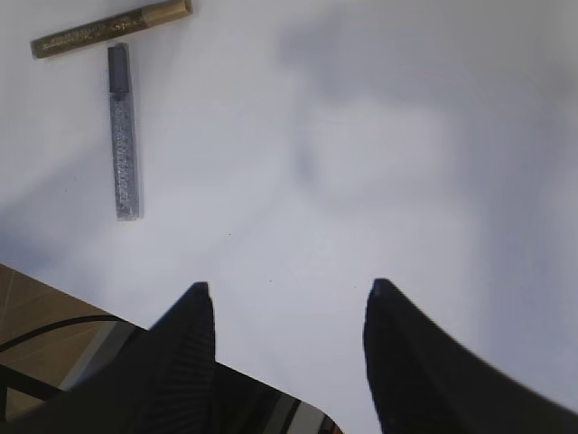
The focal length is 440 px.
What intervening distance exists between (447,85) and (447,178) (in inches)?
2.47

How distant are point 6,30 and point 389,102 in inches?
12.08

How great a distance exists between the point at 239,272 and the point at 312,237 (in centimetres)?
6.5

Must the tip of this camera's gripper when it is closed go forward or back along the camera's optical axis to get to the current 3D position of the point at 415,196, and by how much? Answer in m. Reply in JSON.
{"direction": "forward", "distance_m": 0.192}

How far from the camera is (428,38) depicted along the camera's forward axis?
0.298 meters

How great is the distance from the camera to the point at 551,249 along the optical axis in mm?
301

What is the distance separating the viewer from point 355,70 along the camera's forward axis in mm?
309

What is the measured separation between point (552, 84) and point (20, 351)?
1.463 metres

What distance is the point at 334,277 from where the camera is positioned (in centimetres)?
33.2

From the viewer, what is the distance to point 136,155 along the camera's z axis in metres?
0.350

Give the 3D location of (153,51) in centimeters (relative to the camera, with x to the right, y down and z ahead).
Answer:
(-10.3, -11.2, 33.5)

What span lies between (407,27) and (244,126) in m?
0.132

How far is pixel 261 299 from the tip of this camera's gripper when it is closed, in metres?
0.232

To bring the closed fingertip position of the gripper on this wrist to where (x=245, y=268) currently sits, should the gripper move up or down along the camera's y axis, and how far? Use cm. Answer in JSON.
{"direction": "down", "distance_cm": 2.8}

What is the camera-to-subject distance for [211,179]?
341 mm

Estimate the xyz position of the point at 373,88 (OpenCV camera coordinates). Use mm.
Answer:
(57, -78, 309)

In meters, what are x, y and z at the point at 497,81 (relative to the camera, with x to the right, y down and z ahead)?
(0.135, -0.078, 0.293)

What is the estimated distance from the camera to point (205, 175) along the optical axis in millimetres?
341

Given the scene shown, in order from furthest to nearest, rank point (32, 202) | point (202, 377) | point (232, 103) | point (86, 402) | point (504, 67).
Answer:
point (32, 202) → point (232, 103) → point (504, 67) → point (202, 377) → point (86, 402)

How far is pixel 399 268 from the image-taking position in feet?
1.057

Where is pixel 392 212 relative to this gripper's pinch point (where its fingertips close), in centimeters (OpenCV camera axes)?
(7.4, -1.7, 19.7)

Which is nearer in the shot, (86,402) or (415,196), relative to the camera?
(86,402)

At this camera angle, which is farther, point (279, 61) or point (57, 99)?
point (57, 99)

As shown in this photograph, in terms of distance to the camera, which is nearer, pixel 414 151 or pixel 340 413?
pixel 414 151

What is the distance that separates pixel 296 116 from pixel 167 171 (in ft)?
0.363

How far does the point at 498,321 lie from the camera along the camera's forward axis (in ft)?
1.030

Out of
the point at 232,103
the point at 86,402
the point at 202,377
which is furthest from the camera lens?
the point at 232,103
